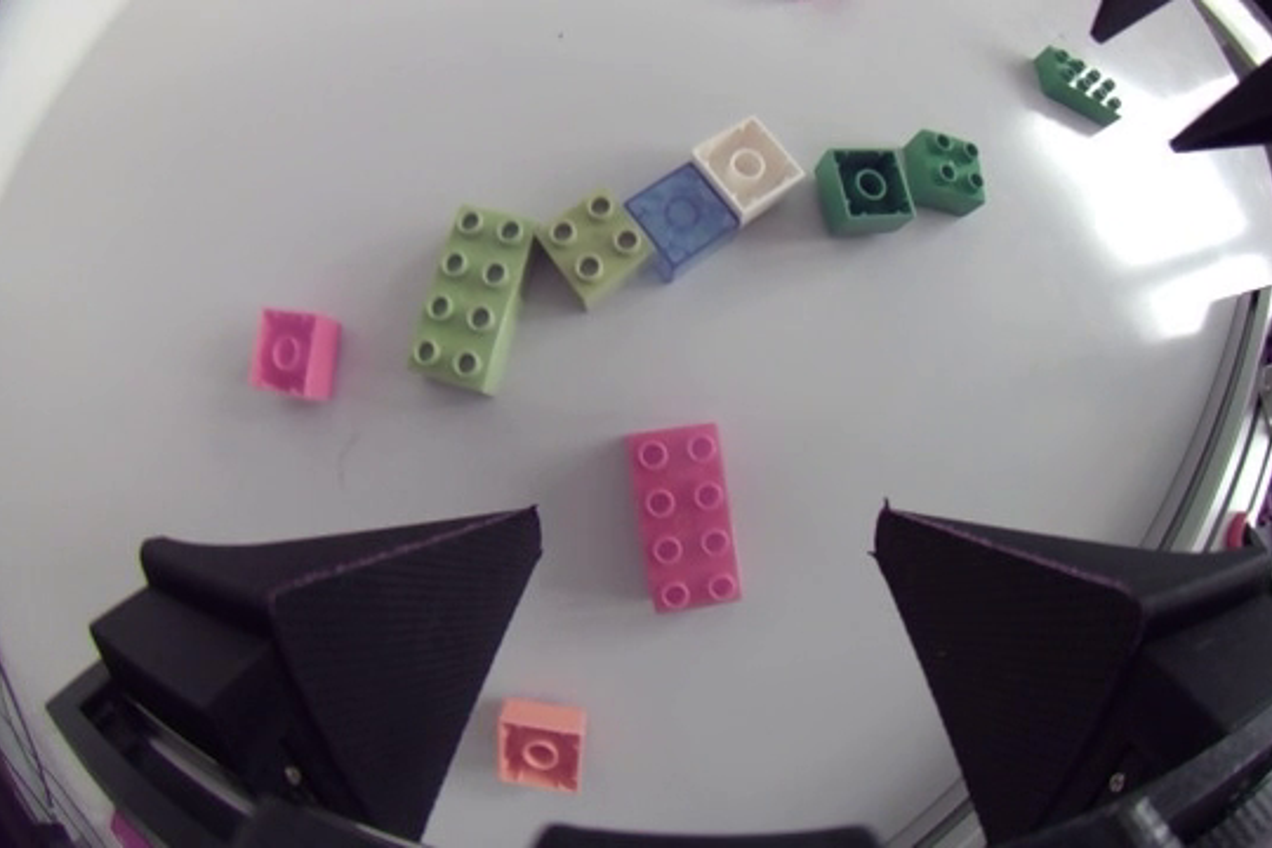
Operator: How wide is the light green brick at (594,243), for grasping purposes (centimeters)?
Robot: The light green brick at (594,243): about 3.0 centimeters.
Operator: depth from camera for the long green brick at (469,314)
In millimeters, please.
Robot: The depth is 167 millimeters.
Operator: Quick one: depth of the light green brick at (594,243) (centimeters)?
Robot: Approximately 17.8 centimeters.
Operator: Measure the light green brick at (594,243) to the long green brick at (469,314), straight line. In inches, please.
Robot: I'd say 1.9 inches.
